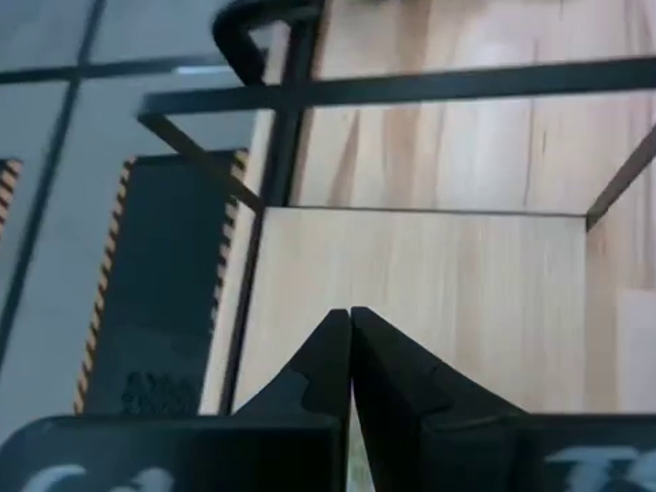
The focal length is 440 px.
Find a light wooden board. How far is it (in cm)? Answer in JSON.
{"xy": [470, 279], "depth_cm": 25.4}
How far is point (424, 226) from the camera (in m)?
0.272
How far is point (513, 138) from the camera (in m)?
0.314
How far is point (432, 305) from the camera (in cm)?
25.7
